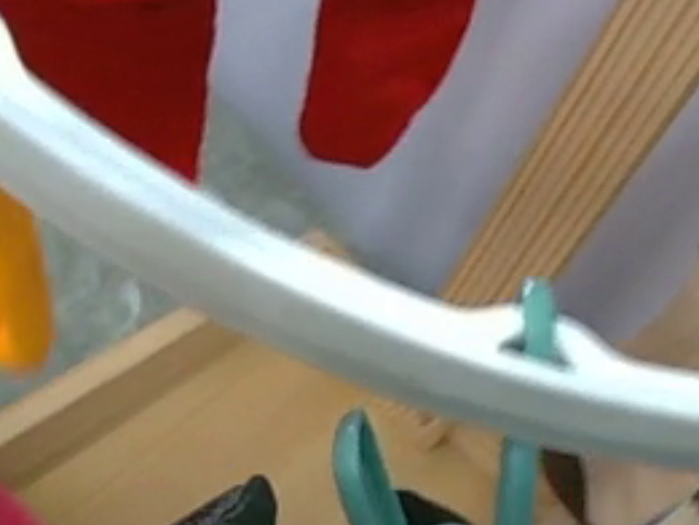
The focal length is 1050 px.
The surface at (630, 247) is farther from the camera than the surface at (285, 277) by 52.0 centimetres.
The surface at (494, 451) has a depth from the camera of 61.8 centimetres.
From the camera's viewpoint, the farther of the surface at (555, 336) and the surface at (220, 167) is the surface at (220, 167).
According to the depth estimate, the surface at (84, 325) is 62.5 centimetres from the camera.
